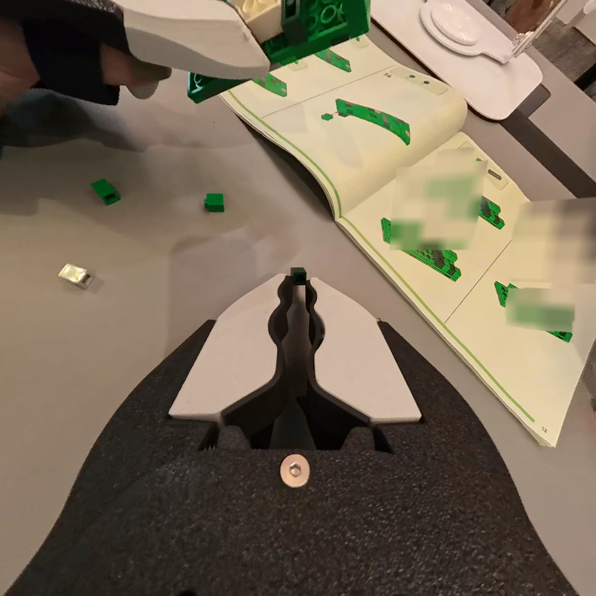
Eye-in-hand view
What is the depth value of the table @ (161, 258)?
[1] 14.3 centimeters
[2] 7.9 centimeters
1
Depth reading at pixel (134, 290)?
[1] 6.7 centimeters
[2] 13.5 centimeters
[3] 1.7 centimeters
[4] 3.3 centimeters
2
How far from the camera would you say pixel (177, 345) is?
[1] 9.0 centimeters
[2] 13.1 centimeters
2
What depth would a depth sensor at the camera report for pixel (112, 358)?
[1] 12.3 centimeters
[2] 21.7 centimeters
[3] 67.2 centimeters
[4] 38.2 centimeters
1
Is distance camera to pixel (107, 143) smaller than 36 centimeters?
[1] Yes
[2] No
1
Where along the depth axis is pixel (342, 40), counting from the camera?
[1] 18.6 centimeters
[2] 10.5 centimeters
2
